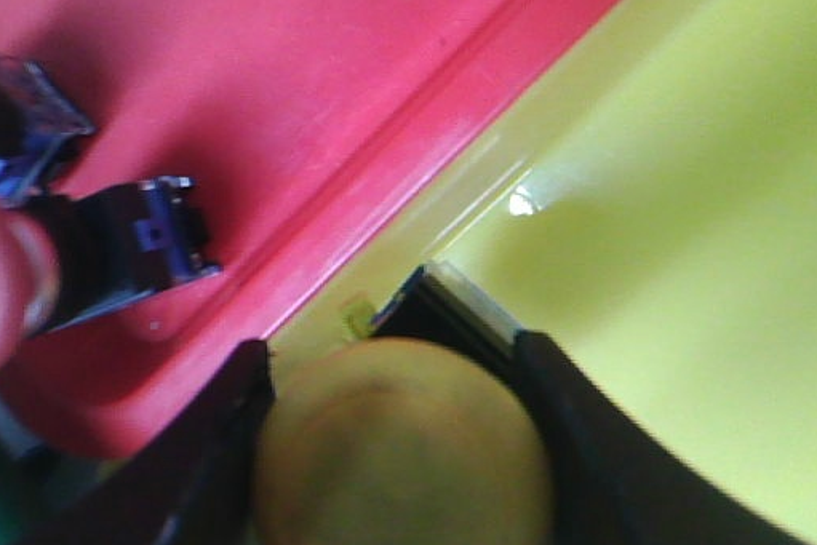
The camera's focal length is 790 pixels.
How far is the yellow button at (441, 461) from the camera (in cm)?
9.3
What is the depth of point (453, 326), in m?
0.13
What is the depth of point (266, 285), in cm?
19.1
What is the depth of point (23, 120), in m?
0.21
